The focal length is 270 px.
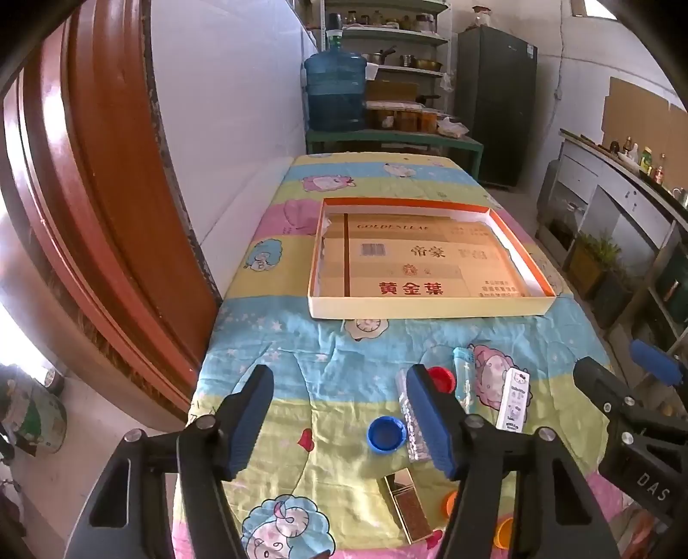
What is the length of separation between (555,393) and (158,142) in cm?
44.6

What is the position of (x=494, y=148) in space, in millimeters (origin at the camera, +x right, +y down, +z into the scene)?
(1284, -1279, 1676)

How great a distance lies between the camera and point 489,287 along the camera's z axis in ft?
0.998

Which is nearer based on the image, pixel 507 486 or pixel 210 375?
pixel 507 486

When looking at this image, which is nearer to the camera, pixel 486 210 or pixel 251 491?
pixel 251 491

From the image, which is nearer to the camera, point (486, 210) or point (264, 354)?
point (264, 354)

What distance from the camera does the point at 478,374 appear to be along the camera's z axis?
22.5 cm

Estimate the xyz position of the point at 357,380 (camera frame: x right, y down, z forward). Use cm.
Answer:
(1.5, 7.1, 22.9)

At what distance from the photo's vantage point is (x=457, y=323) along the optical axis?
10.39 inches

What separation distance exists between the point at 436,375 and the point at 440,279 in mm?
137

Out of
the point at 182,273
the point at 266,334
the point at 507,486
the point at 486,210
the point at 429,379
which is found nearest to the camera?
the point at 429,379

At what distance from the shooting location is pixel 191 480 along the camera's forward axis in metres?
0.047

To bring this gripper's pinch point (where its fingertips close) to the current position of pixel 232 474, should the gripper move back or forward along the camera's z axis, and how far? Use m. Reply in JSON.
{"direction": "back", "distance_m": 0.073}

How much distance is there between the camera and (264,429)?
0.637ft

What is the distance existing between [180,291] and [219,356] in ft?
0.250

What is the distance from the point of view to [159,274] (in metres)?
0.187

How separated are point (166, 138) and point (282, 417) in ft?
0.867

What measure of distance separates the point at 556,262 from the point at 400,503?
165.5 centimetres

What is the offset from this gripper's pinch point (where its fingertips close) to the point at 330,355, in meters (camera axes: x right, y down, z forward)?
(-0.010, 0.016, 0.115)

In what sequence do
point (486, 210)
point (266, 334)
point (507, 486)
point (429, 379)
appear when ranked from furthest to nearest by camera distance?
point (486, 210) > point (266, 334) > point (507, 486) > point (429, 379)

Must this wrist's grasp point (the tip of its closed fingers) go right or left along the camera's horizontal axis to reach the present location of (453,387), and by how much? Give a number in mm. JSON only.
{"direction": "right", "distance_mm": 97}

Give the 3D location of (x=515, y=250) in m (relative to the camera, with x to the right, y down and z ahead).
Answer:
(0.267, -0.077, 0.338)

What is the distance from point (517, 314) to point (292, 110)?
806 mm

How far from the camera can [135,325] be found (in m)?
0.197

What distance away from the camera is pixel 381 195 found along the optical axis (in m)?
0.489

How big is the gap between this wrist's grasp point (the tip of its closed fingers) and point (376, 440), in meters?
0.096

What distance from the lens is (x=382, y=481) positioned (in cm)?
16.5
